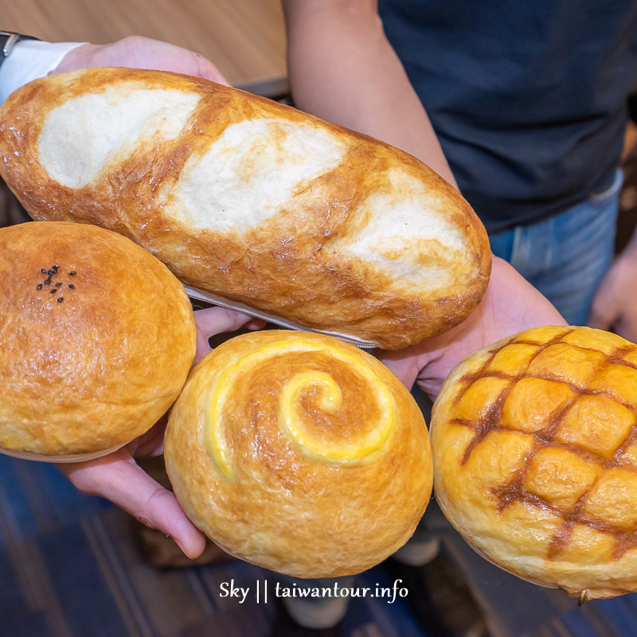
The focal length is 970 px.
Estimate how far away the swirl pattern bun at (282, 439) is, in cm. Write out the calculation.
Endpoints: (164, 454), (432, 454)
Physical span ~ 12.3 cm
Apparent span = 432 - 164 = 268 px
Depth = focal length * physical span / apparent span = 970 * 12.3 / 268 = 44.5 cm
